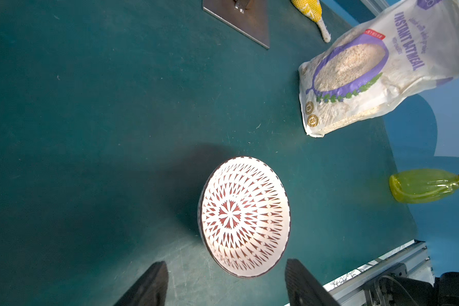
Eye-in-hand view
Teleop question: on the wrist feed, do I drive up or down to aim at the bag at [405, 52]? up
Side of the bag with respect to the end effector: left or right? right
Would a 0.37 meters advance of the TCP along its approach vector fall short of the bag? Yes or no? no
